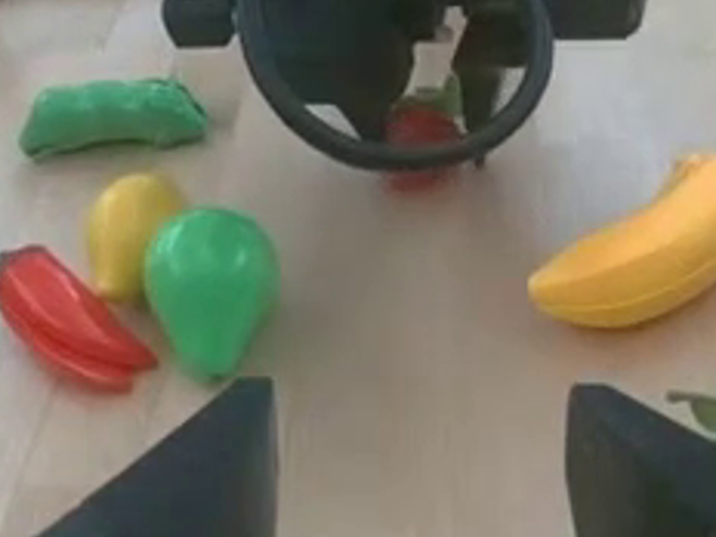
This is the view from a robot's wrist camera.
### The banana near (646, 251) or point (649, 192), which one's closer?
The banana near (646, 251).

### Point (396, 288) or point (331, 501), which one's closer?
Point (331, 501).

### Point (78, 523) or point (303, 276), which one's closer?
Point (78, 523).

### Looking at this photo, what's the depth of point (643, 257)?
0.335 meters.

### In three-dimensional space, how far apart are the banana near (646, 251) and point (331, 501)?
0.132 meters.

### the depth at point (581, 13)?
0.351 meters.

### What's the as-the-crow-flies distance from point (78, 523) to point (643, 257)?
0.287 meters.

### how far is point (649, 192) from point (303, 276) in real life
0.141 meters.

